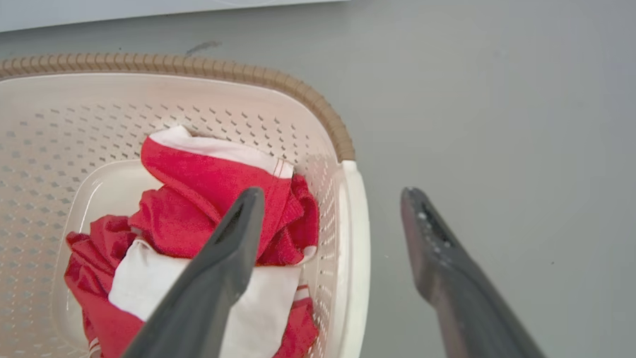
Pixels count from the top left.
Input: For this image, determine the depth of the spot at <361, 74>. (Unit: mm) Leave out the unit.
Output: 395
Input: What depth does the camera see the spot at <70, 153> at, in mm? Leave out the unit.
Output: 326
Input: i need the depth for the spot at <617, 106>
(Unit: mm) Leave out the unit.
Output: 375
Input: Looking at this photo, what's the depth of the spot at <131, 313>, in mm? Leave out the unit.
Output: 261
